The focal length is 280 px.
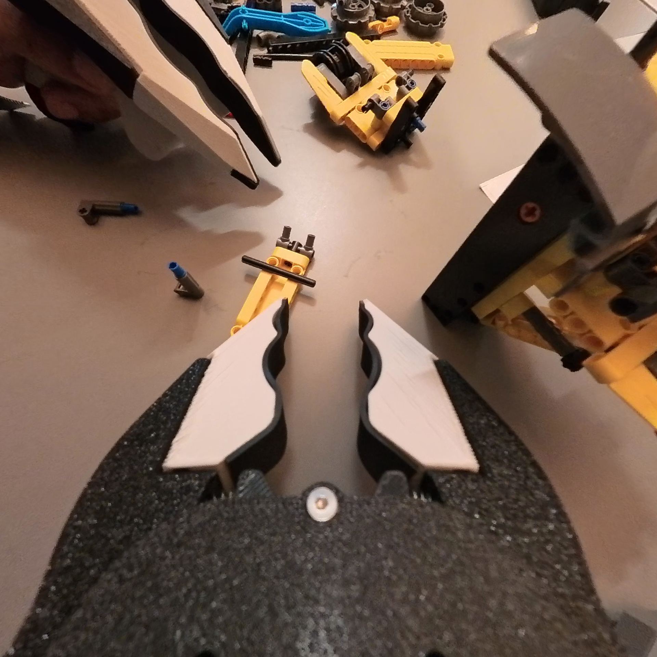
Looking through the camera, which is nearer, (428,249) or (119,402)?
(119,402)

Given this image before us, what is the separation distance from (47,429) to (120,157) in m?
0.183

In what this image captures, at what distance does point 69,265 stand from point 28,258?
0.99 inches

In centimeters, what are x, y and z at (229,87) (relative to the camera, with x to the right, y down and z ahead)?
(-5.7, -14.0, 16.0)

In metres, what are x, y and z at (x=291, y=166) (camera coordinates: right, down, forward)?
(-0.028, -0.121, 0.205)

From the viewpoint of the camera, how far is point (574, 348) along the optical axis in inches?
4.57

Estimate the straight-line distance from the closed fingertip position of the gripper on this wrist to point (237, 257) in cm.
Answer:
7.1

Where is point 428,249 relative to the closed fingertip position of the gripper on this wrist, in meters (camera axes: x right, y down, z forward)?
(0.068, -0.040, 0.036)

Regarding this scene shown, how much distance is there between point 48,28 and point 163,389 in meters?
0.180

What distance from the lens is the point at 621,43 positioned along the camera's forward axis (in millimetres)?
278

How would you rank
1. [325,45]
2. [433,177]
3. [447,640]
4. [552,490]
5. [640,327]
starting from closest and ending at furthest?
[447,640]
[552,490]
[640,327]
[433,177]
[325,45]

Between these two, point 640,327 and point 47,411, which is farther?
point 47,411

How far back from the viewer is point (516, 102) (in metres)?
0.241

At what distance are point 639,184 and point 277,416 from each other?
0.088 metres

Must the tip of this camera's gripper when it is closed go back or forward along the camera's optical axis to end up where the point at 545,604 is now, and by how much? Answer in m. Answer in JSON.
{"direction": "back", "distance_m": 0.112}

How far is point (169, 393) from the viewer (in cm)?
8.0

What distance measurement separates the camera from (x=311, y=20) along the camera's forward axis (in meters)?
0.247

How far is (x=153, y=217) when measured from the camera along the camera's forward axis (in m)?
0.184

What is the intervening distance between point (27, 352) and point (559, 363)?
0.307 m

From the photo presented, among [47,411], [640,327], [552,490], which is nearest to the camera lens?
[552,490]

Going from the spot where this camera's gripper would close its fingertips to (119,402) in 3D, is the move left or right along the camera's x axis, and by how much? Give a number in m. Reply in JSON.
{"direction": "left", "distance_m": 0.111}

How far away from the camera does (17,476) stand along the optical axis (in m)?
0.133

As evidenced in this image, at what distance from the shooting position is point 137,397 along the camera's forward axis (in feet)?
0.485

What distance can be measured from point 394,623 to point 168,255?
0.647ft

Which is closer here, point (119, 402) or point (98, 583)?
point (98, 583)

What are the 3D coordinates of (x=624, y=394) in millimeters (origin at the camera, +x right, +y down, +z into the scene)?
(96, 21, 89)

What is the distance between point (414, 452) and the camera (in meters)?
0.065
